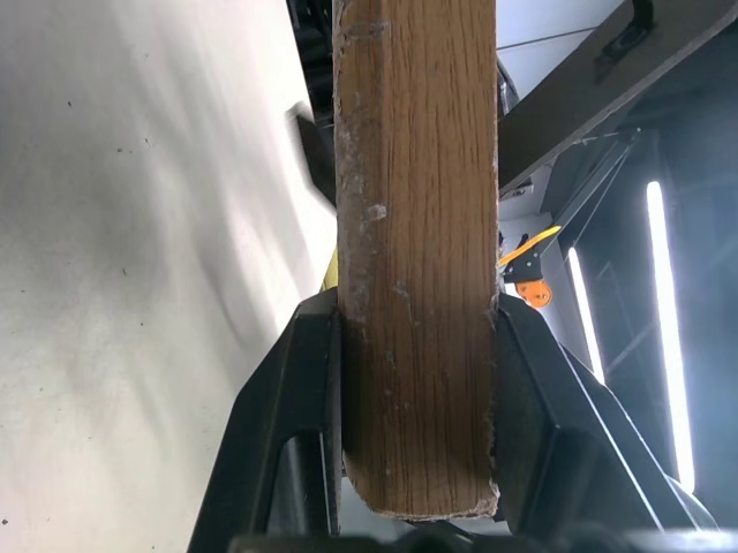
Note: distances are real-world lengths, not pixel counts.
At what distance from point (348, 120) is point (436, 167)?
18 mm

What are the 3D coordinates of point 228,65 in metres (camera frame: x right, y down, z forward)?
(-0.100, -0.152, 0.322)

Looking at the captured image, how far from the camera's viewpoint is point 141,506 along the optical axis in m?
0.168

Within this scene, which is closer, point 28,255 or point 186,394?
point 28,255

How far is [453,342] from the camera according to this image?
3.09 inches

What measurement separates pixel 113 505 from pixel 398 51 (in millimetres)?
170

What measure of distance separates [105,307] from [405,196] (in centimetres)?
14.0

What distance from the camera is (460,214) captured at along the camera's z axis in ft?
0.258

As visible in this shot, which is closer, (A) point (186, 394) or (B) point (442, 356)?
(B) point (442, 356)

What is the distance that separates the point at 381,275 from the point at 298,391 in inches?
0.96

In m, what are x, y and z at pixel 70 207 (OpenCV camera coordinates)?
(-0.106, -0.025, 0.160)

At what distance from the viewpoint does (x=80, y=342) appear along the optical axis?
15.4 cm

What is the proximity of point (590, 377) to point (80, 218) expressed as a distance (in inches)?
6.75

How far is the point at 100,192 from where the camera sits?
6.92 inches

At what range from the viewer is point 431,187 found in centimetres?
7.9

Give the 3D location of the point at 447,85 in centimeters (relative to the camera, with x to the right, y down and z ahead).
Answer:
(1.4, -3.4, 7.9)

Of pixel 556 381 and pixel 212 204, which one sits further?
pixel 212 204

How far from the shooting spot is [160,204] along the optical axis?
0.213m

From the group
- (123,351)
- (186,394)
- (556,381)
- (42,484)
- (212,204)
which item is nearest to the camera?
(556,381)

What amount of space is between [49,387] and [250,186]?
0.704 feet

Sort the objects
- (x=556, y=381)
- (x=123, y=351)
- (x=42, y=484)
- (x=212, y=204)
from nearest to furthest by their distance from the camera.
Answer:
(x=556, y=381), (x=42, y=484), (x=123, y=351), (x=212, y=204)

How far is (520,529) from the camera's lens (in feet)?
0.214

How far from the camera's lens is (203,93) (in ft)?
0.904
